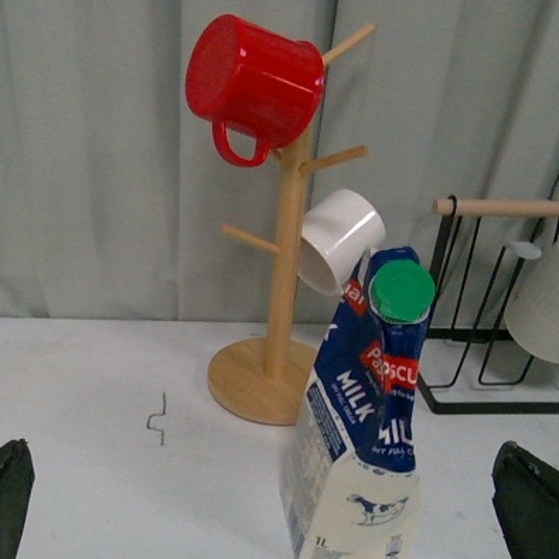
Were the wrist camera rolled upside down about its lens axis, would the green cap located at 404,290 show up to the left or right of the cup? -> left
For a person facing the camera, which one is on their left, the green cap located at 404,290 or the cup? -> the green cap
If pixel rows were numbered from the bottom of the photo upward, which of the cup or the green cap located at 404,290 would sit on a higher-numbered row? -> the cup
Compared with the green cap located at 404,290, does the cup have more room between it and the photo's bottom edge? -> yes
